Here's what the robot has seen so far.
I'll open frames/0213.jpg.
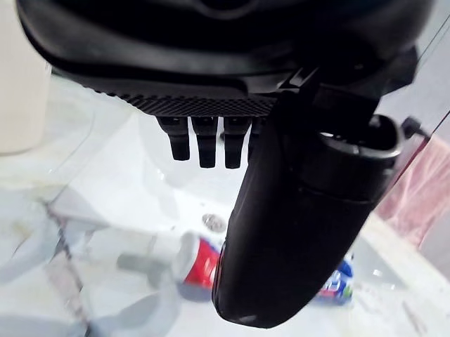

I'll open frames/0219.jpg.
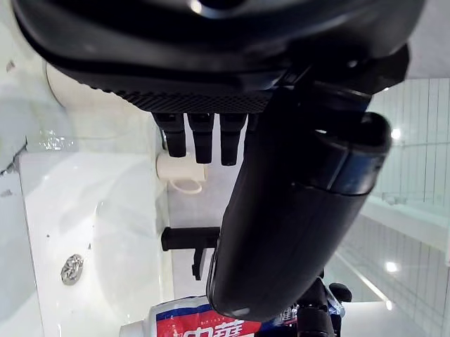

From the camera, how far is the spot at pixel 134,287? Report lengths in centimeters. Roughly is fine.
48 centimeters, roughly.
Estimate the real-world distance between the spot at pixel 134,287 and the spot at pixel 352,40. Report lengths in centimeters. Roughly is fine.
roughly 58 centimeters
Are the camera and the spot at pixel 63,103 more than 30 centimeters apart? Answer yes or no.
no
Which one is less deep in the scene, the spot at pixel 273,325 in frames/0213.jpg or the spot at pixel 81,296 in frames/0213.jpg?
The spot at pixel 273,325 in frames/0213.jpg.
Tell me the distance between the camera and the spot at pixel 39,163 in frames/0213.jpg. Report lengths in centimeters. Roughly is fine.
About 19 centimeters from the camera.
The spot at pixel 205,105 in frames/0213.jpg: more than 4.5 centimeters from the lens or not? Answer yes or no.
yes
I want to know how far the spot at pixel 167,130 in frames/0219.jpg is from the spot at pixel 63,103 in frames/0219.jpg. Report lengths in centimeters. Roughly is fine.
It's about 18 centimeters.
